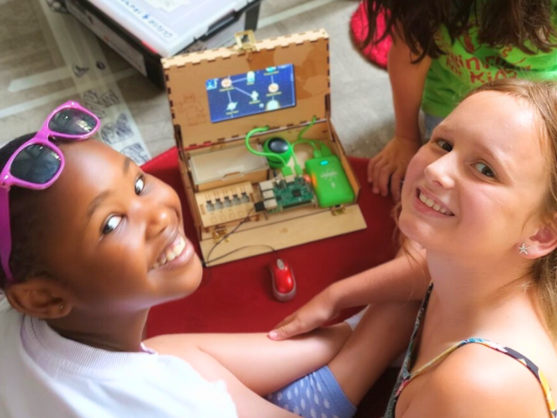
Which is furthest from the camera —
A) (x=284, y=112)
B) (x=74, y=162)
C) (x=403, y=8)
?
(x=284, y=112)

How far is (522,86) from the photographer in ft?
2.54

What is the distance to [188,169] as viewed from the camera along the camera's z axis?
1.28 m

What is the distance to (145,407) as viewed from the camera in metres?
0.75

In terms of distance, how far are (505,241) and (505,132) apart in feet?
0.42

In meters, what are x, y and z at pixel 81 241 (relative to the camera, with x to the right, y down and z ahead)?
(-0.21, 0.03, 0.69)

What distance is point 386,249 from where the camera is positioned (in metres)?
1.27

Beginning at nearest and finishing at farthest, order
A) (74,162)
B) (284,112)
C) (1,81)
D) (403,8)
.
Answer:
(74,162) < (403,8) < (284,112) < (1,81)

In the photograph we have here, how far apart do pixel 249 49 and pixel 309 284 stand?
45 cm

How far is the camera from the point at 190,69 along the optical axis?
1.16 meters

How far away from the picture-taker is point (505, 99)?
753 mm

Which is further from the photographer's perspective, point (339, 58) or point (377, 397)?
point (339, 58)

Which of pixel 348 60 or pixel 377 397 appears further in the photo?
pixel 348 60

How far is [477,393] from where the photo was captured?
72cm

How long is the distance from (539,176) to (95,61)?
1.15 metres

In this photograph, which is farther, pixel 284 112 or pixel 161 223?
pixel 284 112

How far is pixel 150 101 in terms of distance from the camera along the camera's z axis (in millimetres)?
1506

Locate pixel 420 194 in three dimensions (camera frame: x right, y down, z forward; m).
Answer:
(0.17, -0.02, 0.79)

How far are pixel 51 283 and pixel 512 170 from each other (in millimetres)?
524

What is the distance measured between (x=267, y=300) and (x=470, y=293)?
47 centimetres

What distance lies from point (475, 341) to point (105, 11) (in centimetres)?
105

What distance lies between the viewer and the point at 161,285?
76 centimetres

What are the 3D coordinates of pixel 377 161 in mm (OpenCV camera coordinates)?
(207, -98, 1341)
